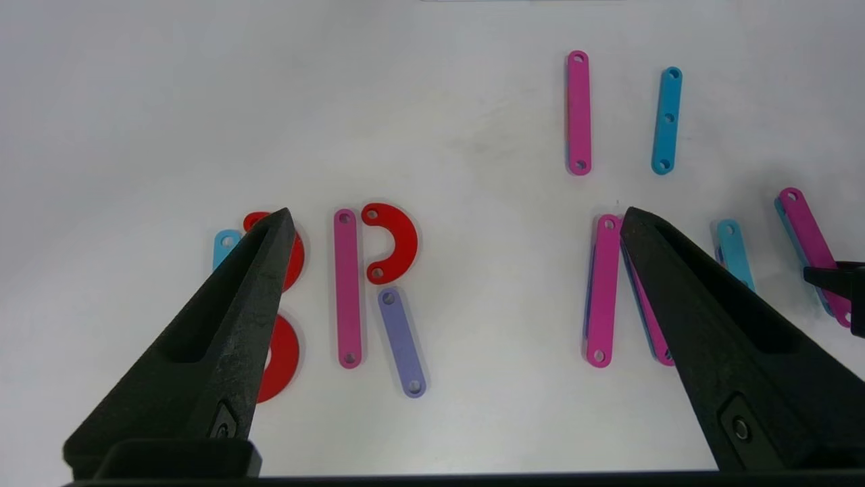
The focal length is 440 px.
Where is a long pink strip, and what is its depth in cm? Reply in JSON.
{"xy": [605, 266], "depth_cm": 36.9}
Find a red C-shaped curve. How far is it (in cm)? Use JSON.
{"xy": [382, 215], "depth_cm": 37.3}
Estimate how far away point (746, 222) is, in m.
0.401
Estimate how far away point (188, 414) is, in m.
0.066
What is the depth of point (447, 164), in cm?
39.4
